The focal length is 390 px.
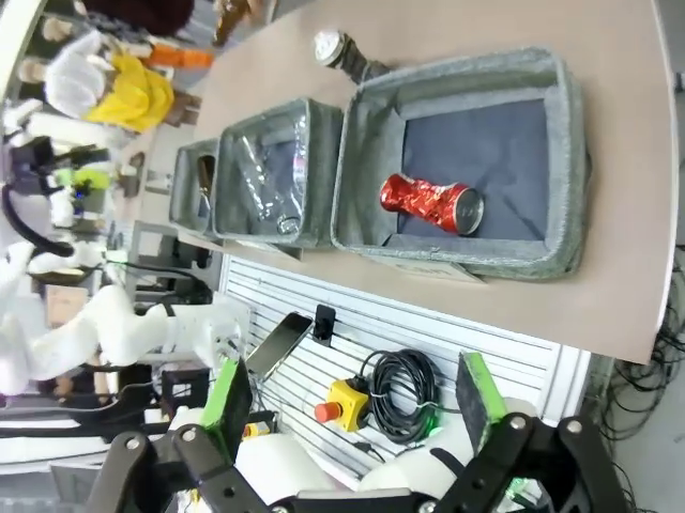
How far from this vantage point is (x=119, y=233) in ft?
7.744

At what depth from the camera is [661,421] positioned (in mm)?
807

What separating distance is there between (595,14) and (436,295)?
40.3 cm

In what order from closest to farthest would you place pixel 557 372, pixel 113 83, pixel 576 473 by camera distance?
pixel 576 473, pixel 557 372, pixel 113 83

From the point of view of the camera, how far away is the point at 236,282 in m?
1.117

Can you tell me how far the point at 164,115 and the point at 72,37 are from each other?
2.993ft

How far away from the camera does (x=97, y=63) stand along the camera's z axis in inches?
71.43

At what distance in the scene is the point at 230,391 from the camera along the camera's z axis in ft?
0.401

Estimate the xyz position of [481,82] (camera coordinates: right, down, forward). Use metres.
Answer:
(0.158, -0.210, 0.394)

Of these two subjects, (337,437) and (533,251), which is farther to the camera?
(337,437)

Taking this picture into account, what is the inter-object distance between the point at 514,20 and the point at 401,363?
1.765 ft

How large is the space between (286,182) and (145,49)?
203.0 centimetres

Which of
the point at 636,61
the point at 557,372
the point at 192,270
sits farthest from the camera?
the point at 192,270

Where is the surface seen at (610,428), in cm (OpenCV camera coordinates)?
(81.3, 49.2, 91.4)

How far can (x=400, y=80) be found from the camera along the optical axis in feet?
1.408

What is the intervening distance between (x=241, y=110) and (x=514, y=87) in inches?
27.62

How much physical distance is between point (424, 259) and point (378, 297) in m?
0.344

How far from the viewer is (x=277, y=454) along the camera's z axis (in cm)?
33.9

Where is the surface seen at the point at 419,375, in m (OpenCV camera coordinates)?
(0.121, 0.175, 0.598)

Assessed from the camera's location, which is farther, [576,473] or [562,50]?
[562,50]

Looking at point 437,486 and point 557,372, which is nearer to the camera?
point 437,486

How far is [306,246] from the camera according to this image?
0.591 metres

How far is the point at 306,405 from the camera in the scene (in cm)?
84.4
